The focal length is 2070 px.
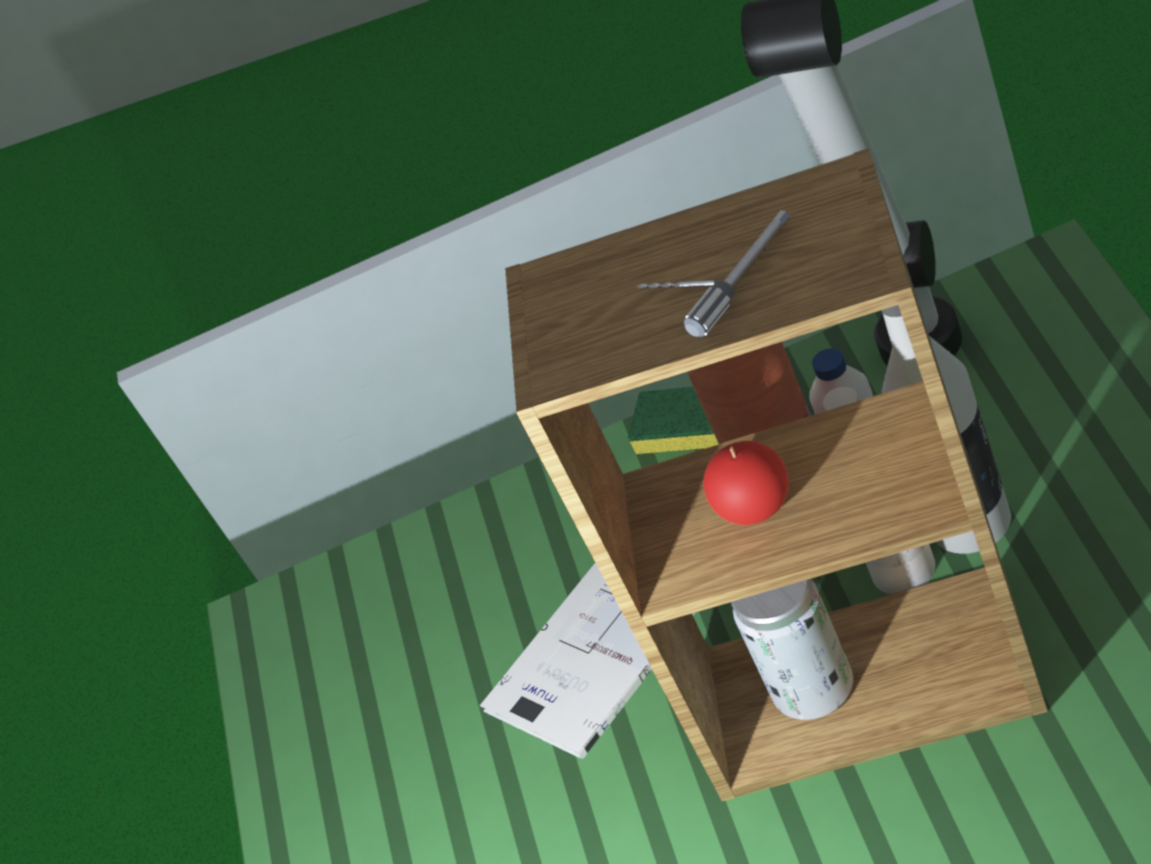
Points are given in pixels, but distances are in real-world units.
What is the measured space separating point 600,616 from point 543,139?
200.0 cm

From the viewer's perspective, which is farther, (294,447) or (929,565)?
(294,447)

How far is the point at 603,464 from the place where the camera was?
1.68 m

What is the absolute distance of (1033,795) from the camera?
170.3cm

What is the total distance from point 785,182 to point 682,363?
7.25 inches

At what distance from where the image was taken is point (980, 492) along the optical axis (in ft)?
6.07

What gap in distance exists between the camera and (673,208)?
7.602 ft

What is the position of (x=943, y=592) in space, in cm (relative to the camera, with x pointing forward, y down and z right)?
(186.3, 14.4, 33.1)

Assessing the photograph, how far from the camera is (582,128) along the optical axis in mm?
3834

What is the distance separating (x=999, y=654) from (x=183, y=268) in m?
2.50

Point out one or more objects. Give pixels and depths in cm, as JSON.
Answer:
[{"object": "screwdriver", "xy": [724, 289], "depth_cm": 146.1}]

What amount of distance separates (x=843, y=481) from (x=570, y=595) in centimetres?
44.1

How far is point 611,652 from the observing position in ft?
6.41

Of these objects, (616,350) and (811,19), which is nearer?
(616,350)

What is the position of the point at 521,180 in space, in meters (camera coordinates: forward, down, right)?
(3.789, -0.460, -0.099)

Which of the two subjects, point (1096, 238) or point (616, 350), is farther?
point (1096, 238)

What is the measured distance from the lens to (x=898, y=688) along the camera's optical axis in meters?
1.81

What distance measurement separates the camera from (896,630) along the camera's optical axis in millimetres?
1853
